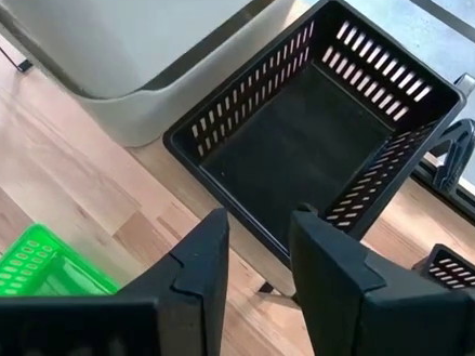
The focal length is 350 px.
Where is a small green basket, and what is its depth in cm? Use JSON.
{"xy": [41, 268], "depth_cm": 35.6}
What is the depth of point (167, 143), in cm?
19.4
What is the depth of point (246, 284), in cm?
36.7
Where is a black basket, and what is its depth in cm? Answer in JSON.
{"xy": [313, 130], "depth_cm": 25.3}
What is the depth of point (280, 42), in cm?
21.7
